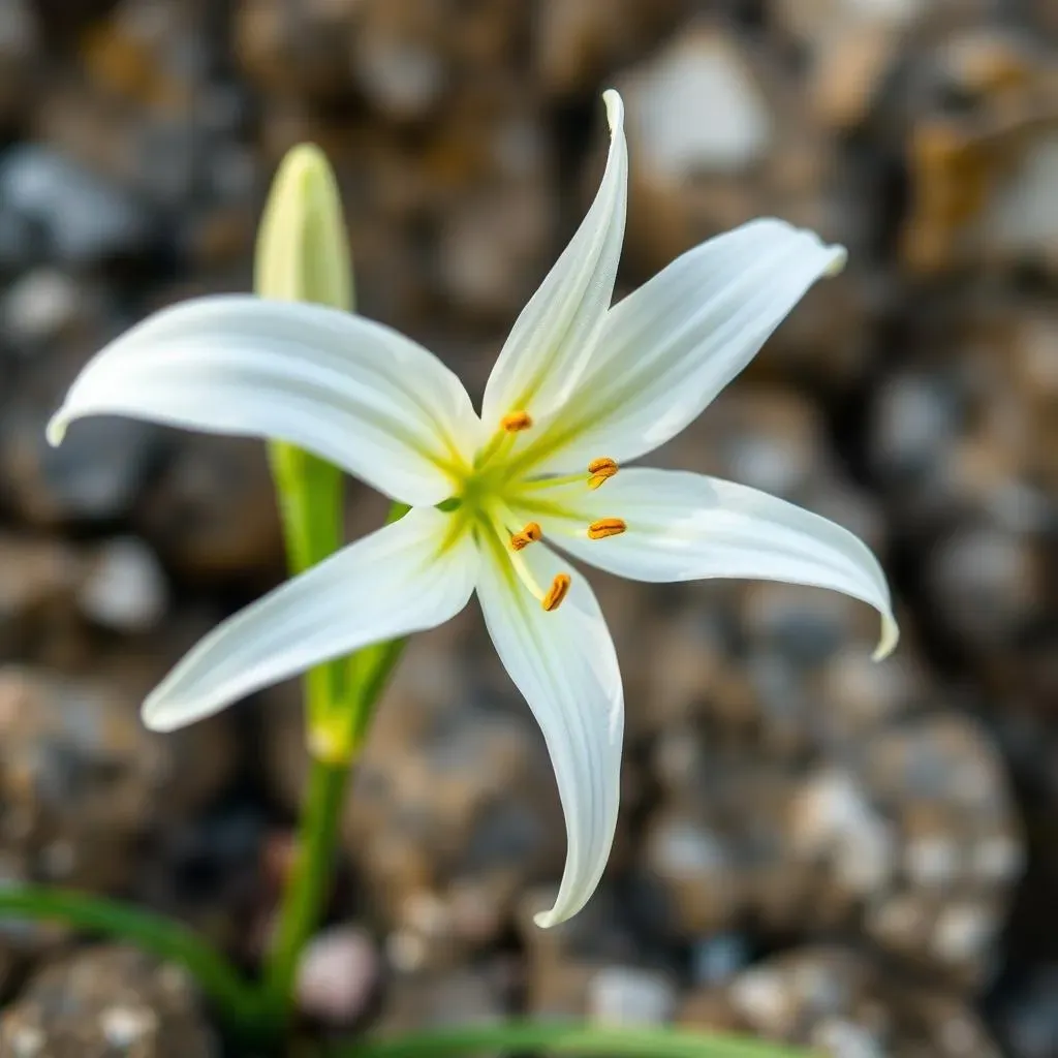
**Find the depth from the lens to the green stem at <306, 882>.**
About 17.7 centimeters.

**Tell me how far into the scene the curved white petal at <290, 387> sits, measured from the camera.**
About 13.5 centimeters.

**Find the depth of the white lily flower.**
About 15.3 centimeters.

